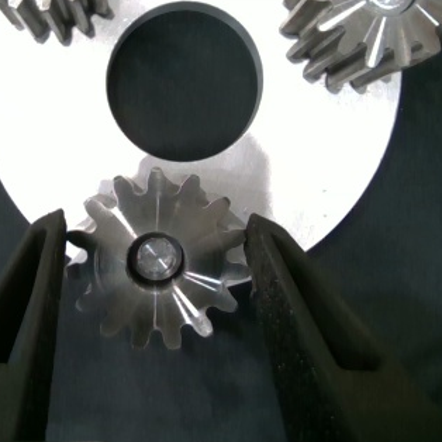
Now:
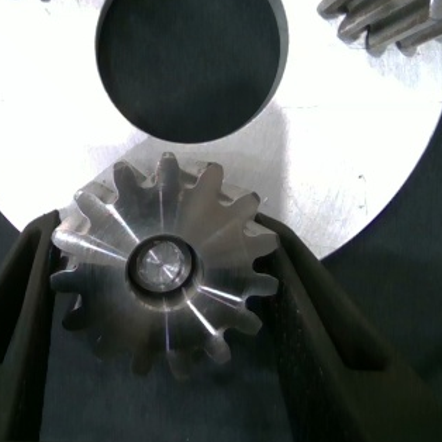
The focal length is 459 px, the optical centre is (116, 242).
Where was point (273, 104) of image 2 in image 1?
[250, 131]
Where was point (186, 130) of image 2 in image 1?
[181, 151]
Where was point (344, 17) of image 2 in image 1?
[307, 62]
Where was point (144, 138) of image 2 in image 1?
[144, 157]
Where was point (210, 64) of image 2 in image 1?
[201, 98]
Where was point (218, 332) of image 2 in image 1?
[202, 311]
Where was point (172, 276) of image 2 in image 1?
[166, 267]
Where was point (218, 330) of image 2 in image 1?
[202, 308]
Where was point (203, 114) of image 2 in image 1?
[196, 139]
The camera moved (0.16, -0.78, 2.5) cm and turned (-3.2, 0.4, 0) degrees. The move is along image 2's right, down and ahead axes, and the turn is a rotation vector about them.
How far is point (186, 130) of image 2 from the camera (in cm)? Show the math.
In image 1: (181, 151)
Lens distortion: small
Corrected for the turn = (181, 151) rotated by (3.2, -0.4, 0) degrees = (179, 124)
Disparity in x = 179 - 186 = -7 px, too small to triangulate
Depth by eye: about 12.9 cm
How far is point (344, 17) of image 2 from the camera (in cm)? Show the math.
In image 1: (307, 62)
Lens distortion: small
Corrected for the turn = (307, 62) rotated by (3.2, -0.4, 0) degrees = (308, 32)
Disparity in x = 308 - 344 = -36 px
Pixels from centre = 308 - 116 = 192 px
Depth = (focal length * move right - pixels from centre * move ahead) / disparity = (459 * 0.16 - 192 * 2.5) / (-36) = (73.44 - 480) / (-36) = -406.56 / (-36) = 11.3 cm
